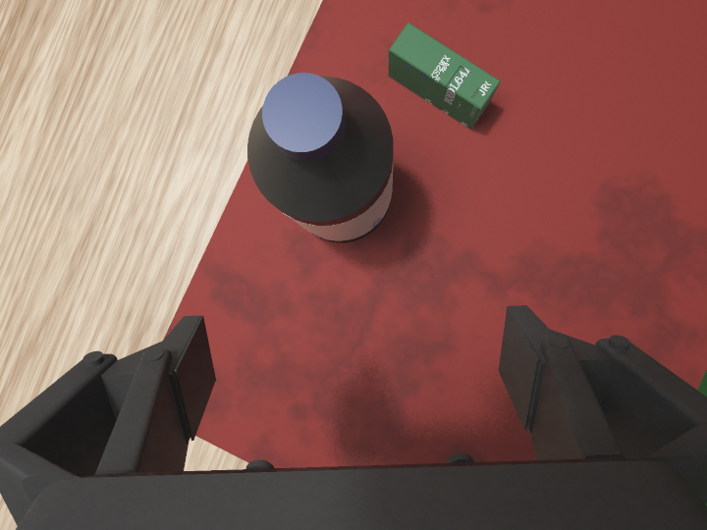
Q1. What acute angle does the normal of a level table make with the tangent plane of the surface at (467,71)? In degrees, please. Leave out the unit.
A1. 90

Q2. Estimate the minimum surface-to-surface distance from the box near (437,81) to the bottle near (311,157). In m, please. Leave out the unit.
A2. 0.049

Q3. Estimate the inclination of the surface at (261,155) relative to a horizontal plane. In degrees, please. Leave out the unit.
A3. 54

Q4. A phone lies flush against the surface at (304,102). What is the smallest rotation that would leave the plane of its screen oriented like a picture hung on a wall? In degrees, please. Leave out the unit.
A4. 90

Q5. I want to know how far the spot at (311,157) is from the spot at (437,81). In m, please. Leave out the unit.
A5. 0.141

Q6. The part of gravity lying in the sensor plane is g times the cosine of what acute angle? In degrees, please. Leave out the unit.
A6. 85

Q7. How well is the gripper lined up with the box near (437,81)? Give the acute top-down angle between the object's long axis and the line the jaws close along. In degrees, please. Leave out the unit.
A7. 37

